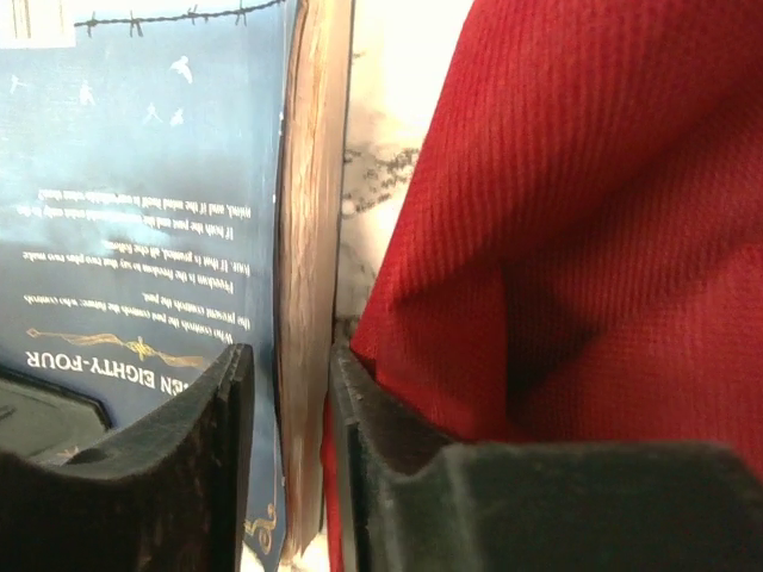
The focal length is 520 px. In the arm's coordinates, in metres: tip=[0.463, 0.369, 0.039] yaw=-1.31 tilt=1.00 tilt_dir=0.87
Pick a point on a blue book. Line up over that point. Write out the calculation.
Blue book: pixel (123, 101)
Spot straight below the gripper: (292, 354)
Gap right in the picture ≈ -0.057 m
Gap up in the picture ≈ 0.078 m
Picture right, in the arm's axes = (cos(yaw), sin(yaw)) = (cos(-1.31), sin(-1.31)) = (0.258, -0.966)
Picture up, in the arm's axes = (-sin(yaw), cos(yaw)) = (0.966, 0.258)
Move = gap right × picture right + gap up × picture up = -0.057 × (0.258, -0.966) + 0.078 × (0.966, 0.258) = (0.061, 0.075) m
Goal = tip + move = (0.463, 0.369) + (0.061, 0.075) = (0.524, 0.444) m
Length of the move = √(0.061² + 0.075²) = 0.097 m
Lined up already (within 0.02 m)? 0.097 ≥ 0.02, so no
